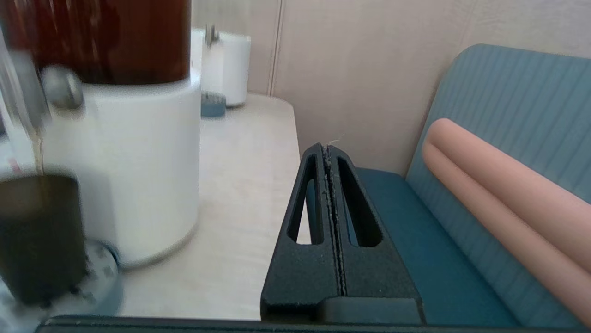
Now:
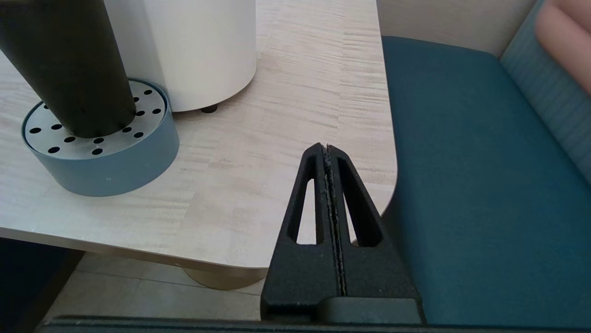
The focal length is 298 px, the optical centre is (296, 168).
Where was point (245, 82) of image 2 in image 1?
[188, 227]
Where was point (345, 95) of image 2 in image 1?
[274, 236]
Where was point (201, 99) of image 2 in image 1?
[148, 248]
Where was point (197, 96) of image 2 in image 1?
[144, 246]
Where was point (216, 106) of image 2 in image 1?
[162, 257]
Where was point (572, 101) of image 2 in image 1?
[461, 214]
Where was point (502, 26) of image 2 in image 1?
[401, 155]
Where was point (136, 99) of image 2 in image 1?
[87, 257]
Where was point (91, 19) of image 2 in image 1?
[69, 211]
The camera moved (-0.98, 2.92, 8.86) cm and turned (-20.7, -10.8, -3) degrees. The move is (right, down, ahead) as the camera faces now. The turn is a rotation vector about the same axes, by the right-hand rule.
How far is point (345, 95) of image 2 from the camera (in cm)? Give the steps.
Same point in image 1: (274, 236)
Lens distortion: small
Corrected for the turn = (274, 236) rotated by (20.7, 10.8, 3) degrees = (330, 127)
Disparity in y = 127 - 95 = 32 px
Pixels from centre = 127 - 168 = -41 px
Depth = (focal length * move down - pixels from centre * move ahead) / disparity = (298 * 2.92 - (-41) * 8.86) / 32 = (870.16 - (-363.26)) / 32 = 1233.42 / 32 = 38.5 cm
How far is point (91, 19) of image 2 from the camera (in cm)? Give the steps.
Same point in image 1: (69, 211)
Lens distortion: small
Corrected for the turn = (69, 211) rotated by (20.7, 10.8, 3) degrees = (145, 93)
Disparity in y = 93 - 19 = 74 px
Pixels from centre = 93 - 168 = -75 px
Depth = (focal length * move down - pixels from centre * move ahead) / disparity = (298 * 2.92 - (-75) * 8.86) / 74 = (870.16 - (-664.5)) / 74 = 1534.66 / 74 = 20.7 cm
